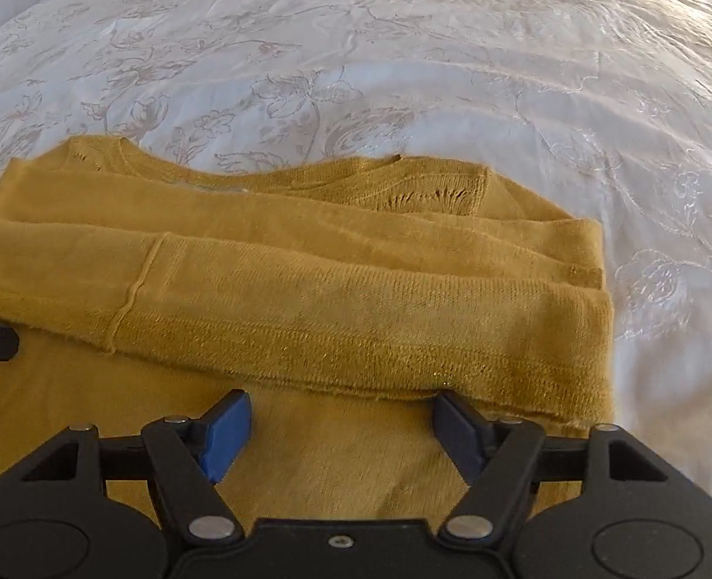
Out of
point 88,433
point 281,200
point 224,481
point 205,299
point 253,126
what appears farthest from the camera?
point 253,126

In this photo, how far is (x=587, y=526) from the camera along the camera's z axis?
0.051 metres

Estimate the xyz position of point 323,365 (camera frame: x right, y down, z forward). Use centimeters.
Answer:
(-1.1, 2.6, 14.6)

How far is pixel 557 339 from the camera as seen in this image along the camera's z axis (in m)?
0.143

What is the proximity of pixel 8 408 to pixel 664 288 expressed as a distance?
322mm

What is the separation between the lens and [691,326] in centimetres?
16.4

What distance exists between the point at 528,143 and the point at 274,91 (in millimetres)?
173

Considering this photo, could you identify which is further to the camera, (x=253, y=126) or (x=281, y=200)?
(x=253, y=126)

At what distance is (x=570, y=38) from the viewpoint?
35.2cm

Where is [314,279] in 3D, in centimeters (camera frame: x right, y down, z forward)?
(-1.5, -0.4, 16.0)

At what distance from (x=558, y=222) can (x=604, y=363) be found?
8.2 centimetres

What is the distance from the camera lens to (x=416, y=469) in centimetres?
13.2

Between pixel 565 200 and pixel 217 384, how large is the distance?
192 millimetres

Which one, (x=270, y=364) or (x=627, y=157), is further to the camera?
(x=627, y=157)

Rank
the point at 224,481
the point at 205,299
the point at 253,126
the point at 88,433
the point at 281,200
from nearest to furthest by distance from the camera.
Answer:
the point at 88,433 → the point at 224,481 → the point at 205,299 → the point at 281,200 → the point at 253,126

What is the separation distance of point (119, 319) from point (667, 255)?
0.267 metres

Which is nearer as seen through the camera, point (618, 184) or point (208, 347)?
point (208, 347)

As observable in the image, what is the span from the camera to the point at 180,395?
149mm

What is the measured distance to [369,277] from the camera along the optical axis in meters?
0.160

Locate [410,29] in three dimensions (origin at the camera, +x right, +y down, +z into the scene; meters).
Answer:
(0.051, -0.240, 0.346)

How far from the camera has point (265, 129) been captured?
0.839 feet

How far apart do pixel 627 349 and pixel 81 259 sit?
0.845 feet

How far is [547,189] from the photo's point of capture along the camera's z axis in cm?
21.4
